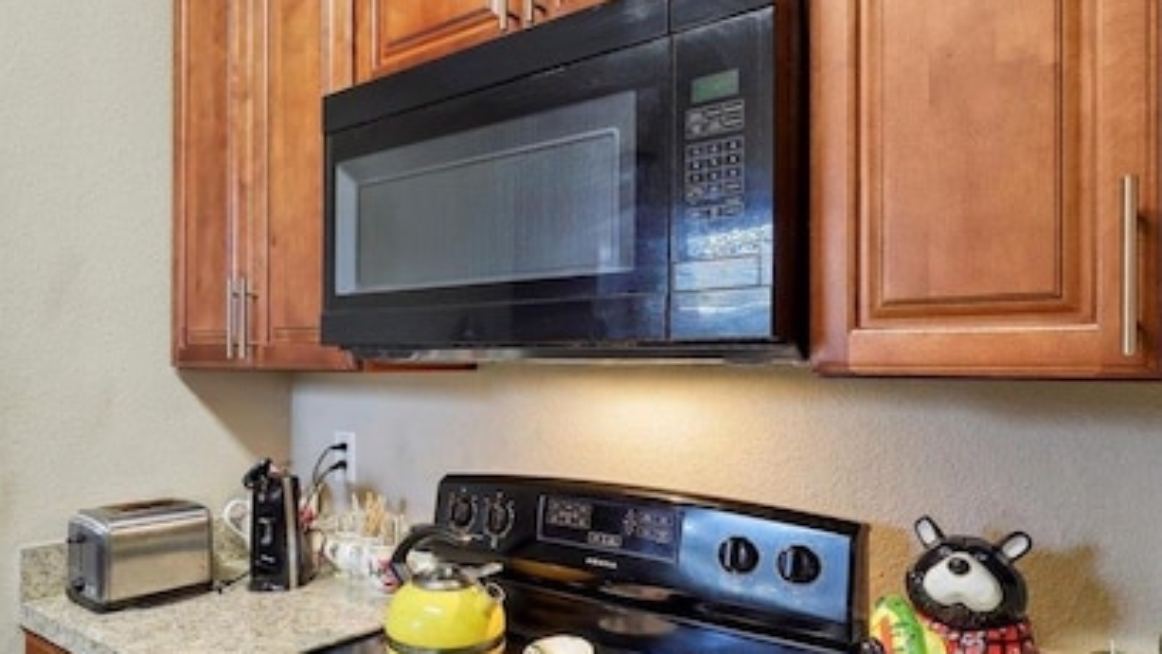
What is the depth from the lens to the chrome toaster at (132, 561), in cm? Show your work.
Edge pixels: (66, 555), (215, 555)
True span across the view ~ 27.8 cm
Span in pixels = 215 - 66 = 149 px
Focal length ~ 880 px
Distance = focal length * true span / span in pixels = 880 * 27.8 / 149 = 164.2 cm
